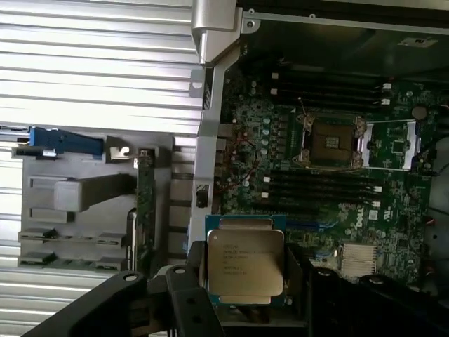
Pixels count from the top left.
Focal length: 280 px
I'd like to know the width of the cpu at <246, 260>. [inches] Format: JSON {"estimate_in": 1.5}
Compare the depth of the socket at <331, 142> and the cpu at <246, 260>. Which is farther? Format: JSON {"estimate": "socket"}
